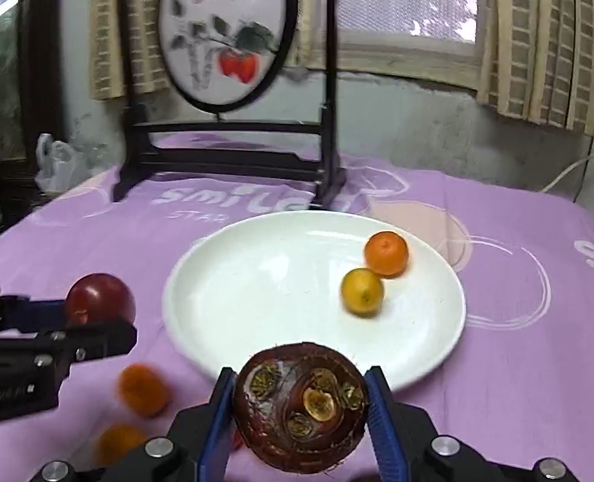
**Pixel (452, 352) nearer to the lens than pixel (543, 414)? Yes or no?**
no

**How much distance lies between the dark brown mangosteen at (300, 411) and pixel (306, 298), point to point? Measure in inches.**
9.3

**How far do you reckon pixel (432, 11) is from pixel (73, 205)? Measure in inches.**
40.5

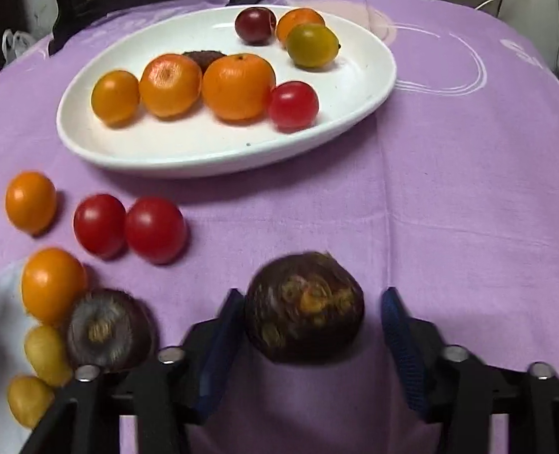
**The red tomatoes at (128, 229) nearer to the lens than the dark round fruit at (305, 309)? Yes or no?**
no

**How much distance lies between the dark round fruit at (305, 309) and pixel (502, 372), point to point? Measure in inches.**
2.7

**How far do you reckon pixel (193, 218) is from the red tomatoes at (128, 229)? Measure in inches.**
1.4

